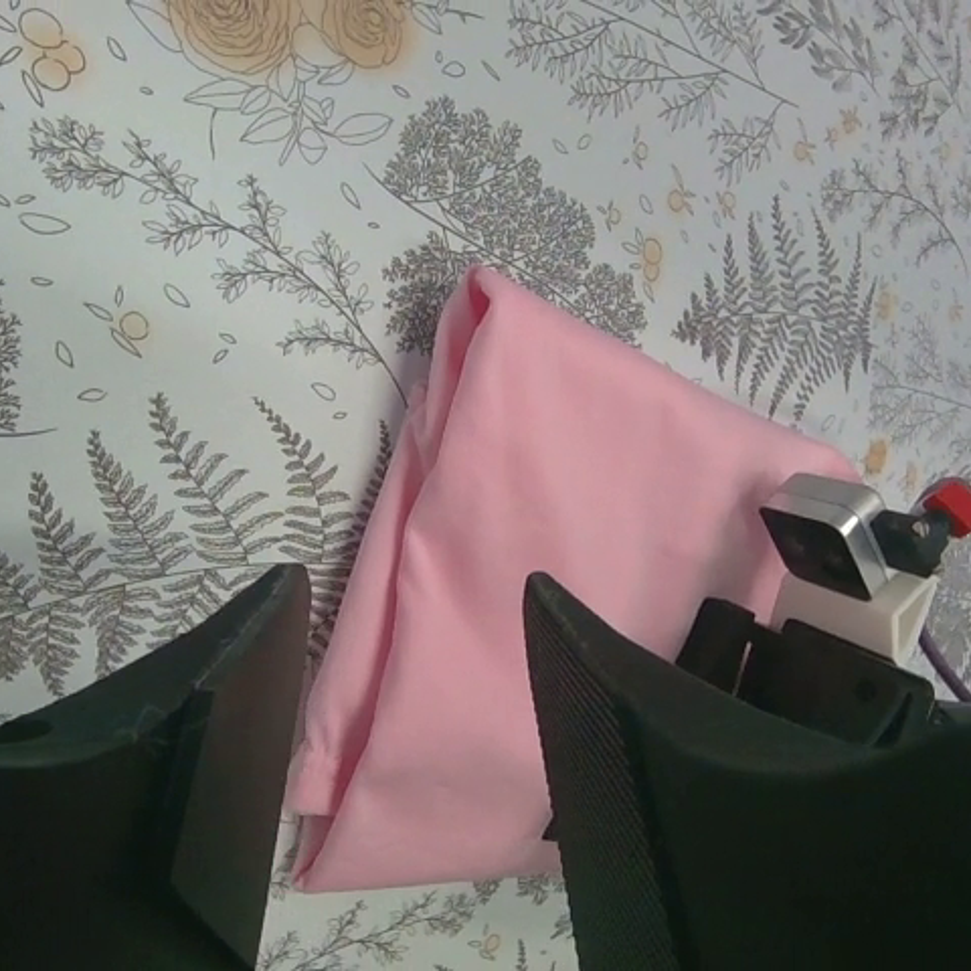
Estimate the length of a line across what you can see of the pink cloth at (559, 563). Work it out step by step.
Real size ≈ 20.5 cm
Opposite edges: (391, 885), (662, 369)
Apparent size = √((662 - 391)² + (885 - 369)²) = 583 px
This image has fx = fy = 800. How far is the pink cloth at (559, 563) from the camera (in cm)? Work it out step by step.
Distance from the camera = focal length · real size / apparent size = 800 · 20.5 / 583 = 28.1 cm
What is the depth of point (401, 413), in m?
0.259
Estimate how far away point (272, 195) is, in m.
0.224
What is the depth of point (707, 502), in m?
0.317
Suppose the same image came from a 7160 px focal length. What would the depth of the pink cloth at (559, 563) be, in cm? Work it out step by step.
Distance from the camera = focal length · real size / apparent size = 7160 · 20.5 / 583 = 251.8 cm
